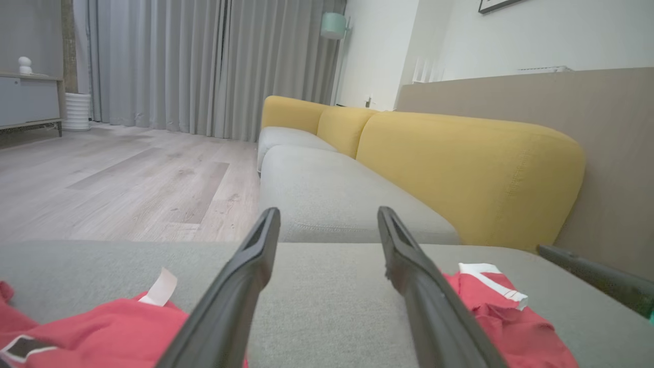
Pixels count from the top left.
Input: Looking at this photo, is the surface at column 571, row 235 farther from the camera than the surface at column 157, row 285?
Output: yep
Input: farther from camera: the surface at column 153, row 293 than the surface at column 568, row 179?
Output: nope
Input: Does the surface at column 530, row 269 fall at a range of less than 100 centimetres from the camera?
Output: yep
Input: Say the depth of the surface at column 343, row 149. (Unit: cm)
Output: roughly 188.7 centimetres
